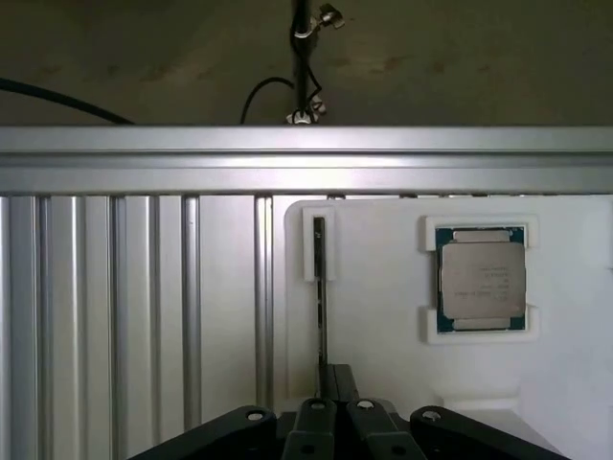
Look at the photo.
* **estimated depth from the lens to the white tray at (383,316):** 19.9 cm
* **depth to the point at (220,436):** 8.9 cm
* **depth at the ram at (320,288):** 18.6 cm
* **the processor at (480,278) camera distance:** 18.6 cm
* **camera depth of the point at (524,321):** 18.9 cm
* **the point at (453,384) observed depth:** 19.8 cm
